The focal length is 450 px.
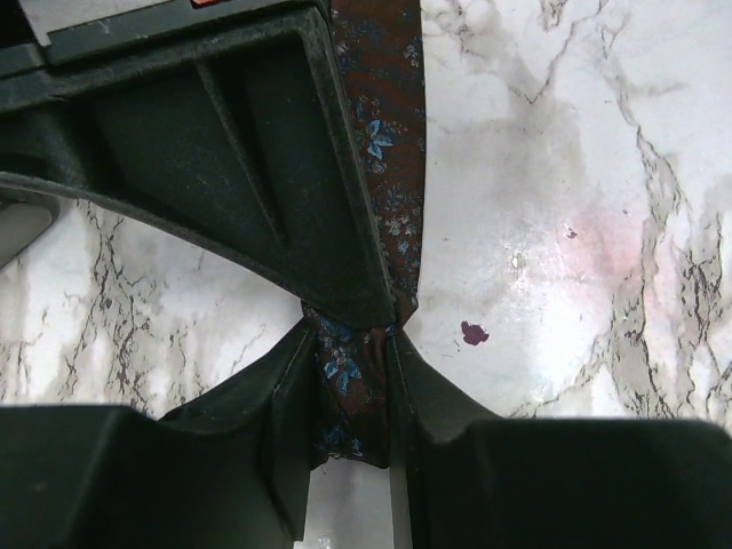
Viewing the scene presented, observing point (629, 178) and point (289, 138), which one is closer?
point (289, 138)

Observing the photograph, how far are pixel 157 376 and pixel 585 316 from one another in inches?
5.87

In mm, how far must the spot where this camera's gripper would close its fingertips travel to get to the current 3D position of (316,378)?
22

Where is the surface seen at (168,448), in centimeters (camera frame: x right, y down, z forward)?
(-2.0, 1.7, 4.4)

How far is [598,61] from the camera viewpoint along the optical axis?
0.552ft

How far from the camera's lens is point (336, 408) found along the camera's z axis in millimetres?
129

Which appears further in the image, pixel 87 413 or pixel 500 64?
pixel 500 64

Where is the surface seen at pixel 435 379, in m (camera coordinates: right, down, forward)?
(0.014, 0.021, 0.095)

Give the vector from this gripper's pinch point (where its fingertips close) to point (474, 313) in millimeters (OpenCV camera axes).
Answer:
(42, -7, 5)

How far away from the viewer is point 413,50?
163mm

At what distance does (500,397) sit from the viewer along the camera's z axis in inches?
5.89

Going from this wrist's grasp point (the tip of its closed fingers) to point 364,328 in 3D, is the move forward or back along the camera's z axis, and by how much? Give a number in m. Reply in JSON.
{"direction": "back", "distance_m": 0.018}

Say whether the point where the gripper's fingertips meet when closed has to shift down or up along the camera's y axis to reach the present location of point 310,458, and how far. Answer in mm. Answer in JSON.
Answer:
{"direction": "down", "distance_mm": 31}

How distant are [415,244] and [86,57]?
4.08 inches

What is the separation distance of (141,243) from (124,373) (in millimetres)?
47

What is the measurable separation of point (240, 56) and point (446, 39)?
109 millimetres

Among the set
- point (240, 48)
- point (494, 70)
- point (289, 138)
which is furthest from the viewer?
point (494, 70)

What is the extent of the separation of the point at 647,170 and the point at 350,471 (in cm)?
14.9

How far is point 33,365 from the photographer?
0.156 m

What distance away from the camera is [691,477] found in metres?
0.031

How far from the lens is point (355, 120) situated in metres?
0.152

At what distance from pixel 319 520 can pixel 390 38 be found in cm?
16.8

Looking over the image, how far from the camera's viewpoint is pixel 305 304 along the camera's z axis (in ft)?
0.477

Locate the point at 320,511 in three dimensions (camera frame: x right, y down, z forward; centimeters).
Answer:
(-1.6, 7.6, 14.6)

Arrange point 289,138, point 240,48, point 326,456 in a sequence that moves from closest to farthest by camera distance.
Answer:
point 240,48 < point 289,138 < point 326,456

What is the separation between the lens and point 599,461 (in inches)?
1.27

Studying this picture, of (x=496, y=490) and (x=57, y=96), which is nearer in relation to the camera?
(x=496, y=490)
